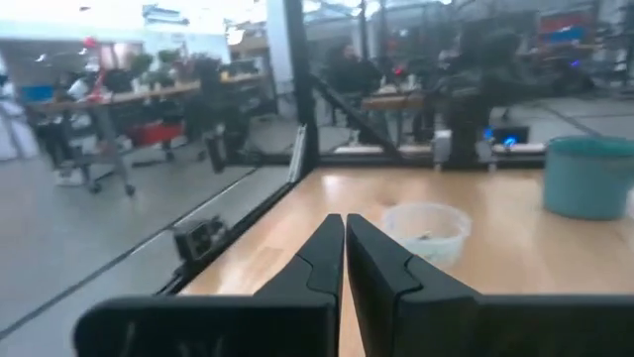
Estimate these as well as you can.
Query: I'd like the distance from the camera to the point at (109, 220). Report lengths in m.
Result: 2.75 m.
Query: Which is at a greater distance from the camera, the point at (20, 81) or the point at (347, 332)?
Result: The point at (20, 81).
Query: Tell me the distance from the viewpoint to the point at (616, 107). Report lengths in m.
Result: 3.05 m.
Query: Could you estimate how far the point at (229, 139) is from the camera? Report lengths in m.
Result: 0.91 m.
